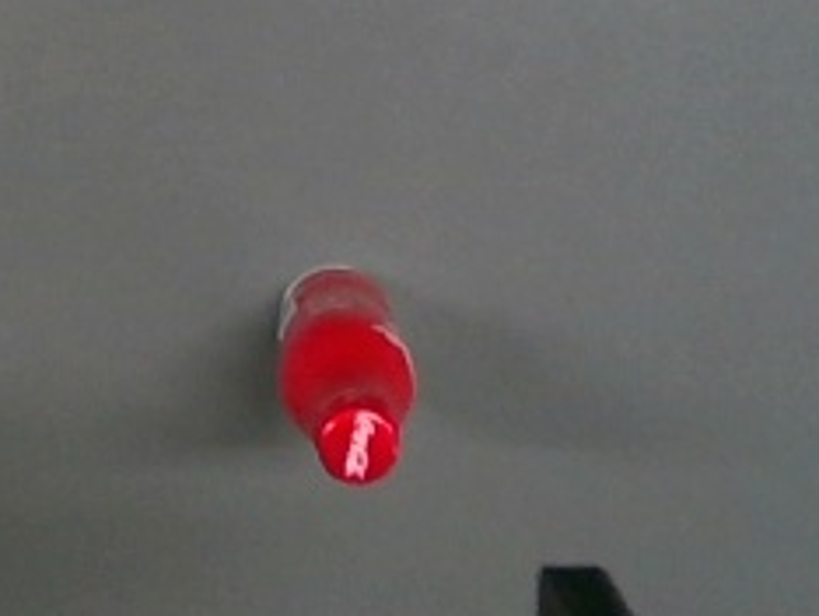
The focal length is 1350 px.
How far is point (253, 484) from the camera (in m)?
0.64
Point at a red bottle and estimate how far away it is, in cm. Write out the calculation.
Pixel: (344, 358)
Endpoints: (281, 376), (414, 376)
Size in pixels = 414 - 281 = 133 px
Actual size ≈ 4.9 cm
Distance = focal length * actual size / size in pixels = 1350 * 4.9 / 133 = 49.7 cm
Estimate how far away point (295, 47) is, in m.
0.62
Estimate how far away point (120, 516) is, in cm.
64.3
